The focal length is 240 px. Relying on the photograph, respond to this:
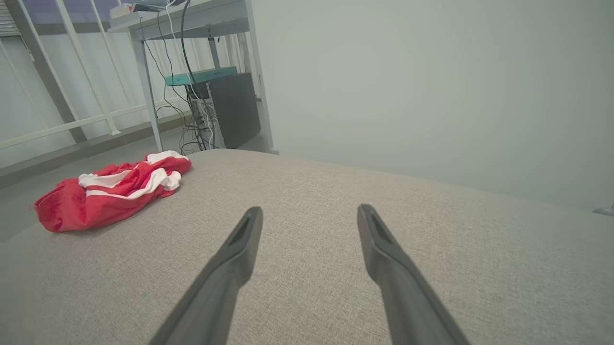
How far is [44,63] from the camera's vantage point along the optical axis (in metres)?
1.309

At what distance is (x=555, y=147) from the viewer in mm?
487

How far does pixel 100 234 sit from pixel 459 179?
76.2 centimetres

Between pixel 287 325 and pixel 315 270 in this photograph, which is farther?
pixel 315 270

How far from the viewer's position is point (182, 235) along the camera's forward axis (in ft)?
0.965

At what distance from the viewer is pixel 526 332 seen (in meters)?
0.162

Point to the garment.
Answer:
[112, 189]

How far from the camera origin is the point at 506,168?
55.5 centimetres

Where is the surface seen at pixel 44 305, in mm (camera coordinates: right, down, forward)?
(-277, 120, 235)

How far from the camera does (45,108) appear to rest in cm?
137.1

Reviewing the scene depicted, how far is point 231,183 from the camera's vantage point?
0.407m

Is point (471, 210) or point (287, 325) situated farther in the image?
point (471, 210)

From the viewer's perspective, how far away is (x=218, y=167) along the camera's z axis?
1.584 feet

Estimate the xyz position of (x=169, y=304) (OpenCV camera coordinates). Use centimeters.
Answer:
(-12.7, 10.4, 21.6)

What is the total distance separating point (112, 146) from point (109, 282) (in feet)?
6.178

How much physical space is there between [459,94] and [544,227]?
39.5 centimetres

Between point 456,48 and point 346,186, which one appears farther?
point 456,48

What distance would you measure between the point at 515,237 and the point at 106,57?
2.244 metres
